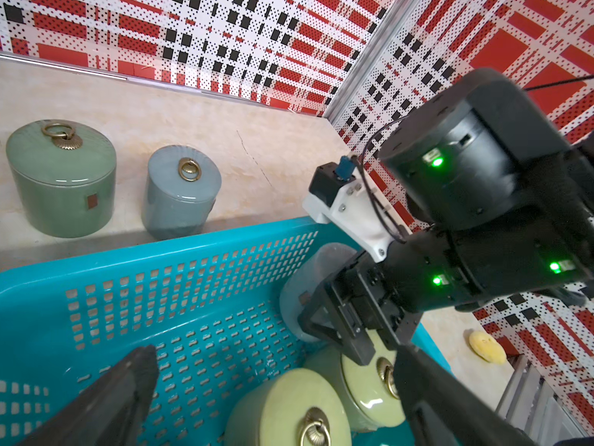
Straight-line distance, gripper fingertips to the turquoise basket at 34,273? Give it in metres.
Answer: Something like 0.159 metres.
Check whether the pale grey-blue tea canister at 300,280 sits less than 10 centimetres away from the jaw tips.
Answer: no
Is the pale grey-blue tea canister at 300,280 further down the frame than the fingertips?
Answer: No.
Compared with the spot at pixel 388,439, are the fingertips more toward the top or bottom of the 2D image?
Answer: The fingertips are nearer the top of the 2D image than the spot at pixel 388,439.
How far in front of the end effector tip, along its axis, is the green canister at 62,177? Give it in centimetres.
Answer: Roughly 15.1 centimetres.
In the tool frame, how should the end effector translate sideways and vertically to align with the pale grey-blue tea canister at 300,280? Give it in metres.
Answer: Go 0.030 metres to the right and 0.104 metres down.
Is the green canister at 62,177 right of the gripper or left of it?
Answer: That's left.
